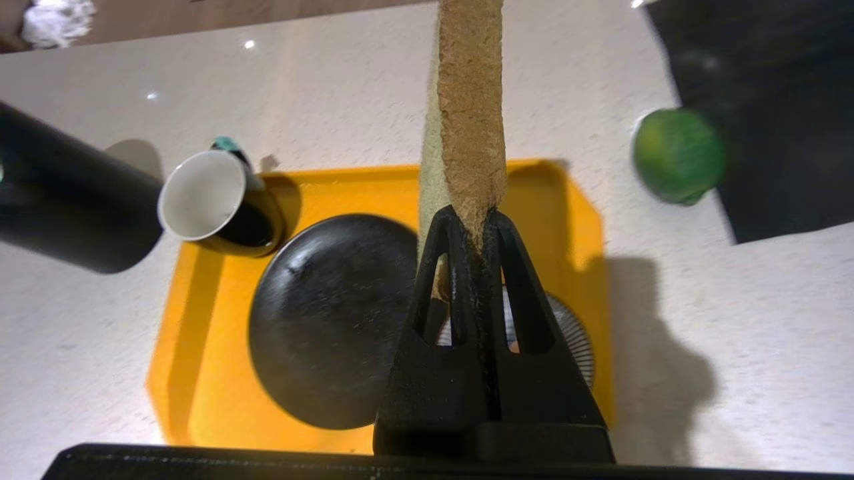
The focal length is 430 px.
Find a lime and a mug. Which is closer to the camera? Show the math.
Lime: at (680, 164), depth ≈ 36.0 cm
Mug: at (217, 207), depth ≈ 44.1 cm
Comparison: 36.0 < 44.1
Answer: lime
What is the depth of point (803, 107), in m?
0.404
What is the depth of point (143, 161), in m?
0.569
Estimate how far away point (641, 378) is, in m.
0.361
